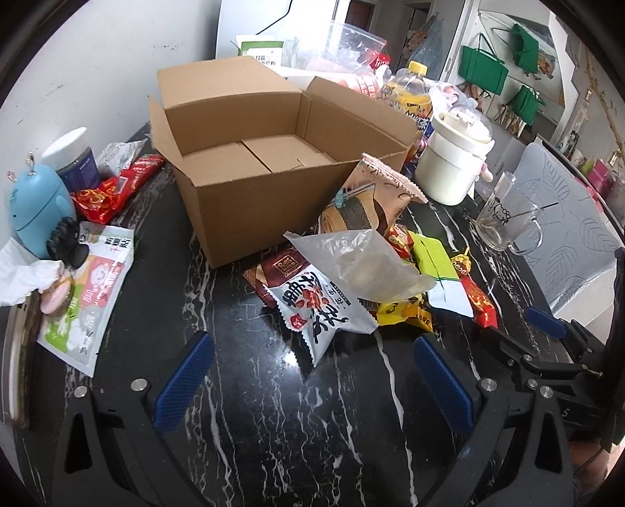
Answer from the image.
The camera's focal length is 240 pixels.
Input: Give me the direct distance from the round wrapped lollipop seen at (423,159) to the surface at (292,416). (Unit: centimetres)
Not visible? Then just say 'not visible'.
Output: not visible
Input: From the camera, how far is the black marble table seen at (254,410), in centimetres? Not visible? Then just say 'not visible'.
Output: ~13.4 centimeters
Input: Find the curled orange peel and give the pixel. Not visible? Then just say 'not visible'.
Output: not visible
Input: Tell me the distance between the camera and the brown upright bag. (Unit: centimetres)
Not visible? Then just say 'not visible'.
Output: ~19.1 centimeters
